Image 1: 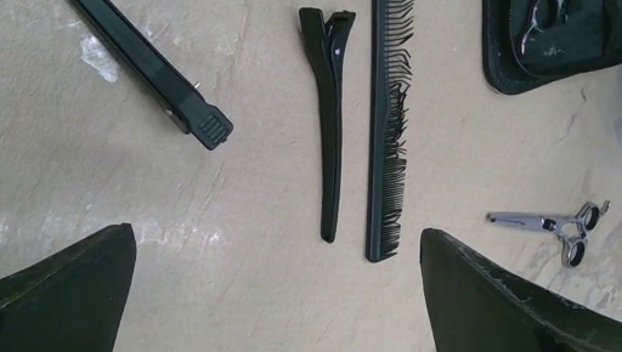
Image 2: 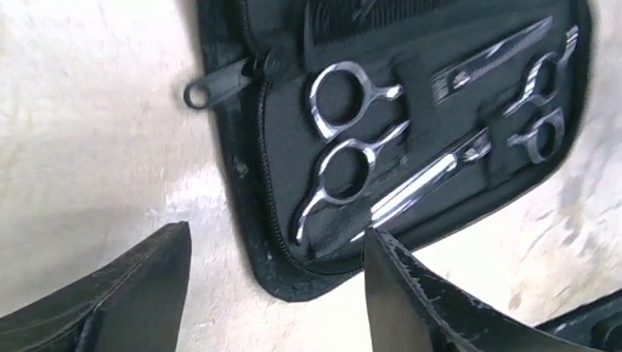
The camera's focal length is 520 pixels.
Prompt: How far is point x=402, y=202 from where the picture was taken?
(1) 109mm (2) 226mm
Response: 2

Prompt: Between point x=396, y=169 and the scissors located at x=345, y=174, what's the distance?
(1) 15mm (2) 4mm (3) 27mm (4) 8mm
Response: 3

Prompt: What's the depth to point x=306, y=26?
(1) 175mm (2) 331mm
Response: 1

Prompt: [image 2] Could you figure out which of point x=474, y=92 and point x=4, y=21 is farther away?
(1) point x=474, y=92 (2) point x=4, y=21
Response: 1

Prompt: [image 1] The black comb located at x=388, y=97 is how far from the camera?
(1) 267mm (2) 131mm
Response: 1

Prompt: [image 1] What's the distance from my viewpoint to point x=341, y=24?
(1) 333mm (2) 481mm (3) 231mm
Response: 3

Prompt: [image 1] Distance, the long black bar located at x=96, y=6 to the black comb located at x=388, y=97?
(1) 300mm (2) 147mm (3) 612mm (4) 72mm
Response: 2

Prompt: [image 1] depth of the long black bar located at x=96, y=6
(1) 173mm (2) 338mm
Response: 1

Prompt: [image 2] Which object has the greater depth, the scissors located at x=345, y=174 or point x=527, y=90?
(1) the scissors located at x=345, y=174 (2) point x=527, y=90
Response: 2

